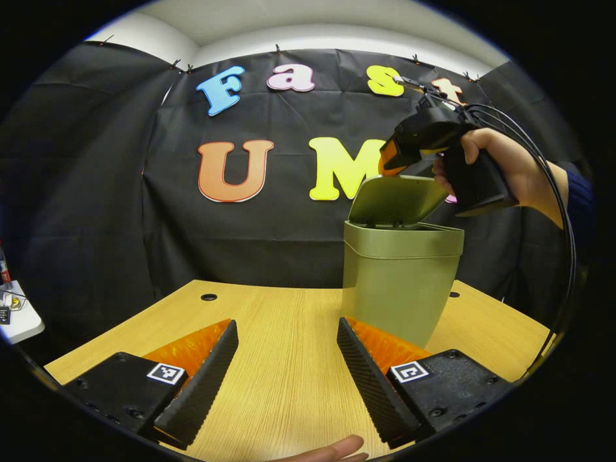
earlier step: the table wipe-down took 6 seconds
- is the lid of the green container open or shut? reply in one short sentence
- the lid is partly open.
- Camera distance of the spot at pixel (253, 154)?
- 70.5 cm
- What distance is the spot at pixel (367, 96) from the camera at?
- 72.5 cm
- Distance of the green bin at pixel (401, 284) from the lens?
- 26.6 cm
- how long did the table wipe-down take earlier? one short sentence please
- the table wipe-down took 6 seconds.
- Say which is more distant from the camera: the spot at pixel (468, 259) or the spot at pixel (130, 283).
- the spot at pixel (468, 259)
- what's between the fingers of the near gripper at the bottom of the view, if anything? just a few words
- nothing, it's empty
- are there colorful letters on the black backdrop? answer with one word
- yes
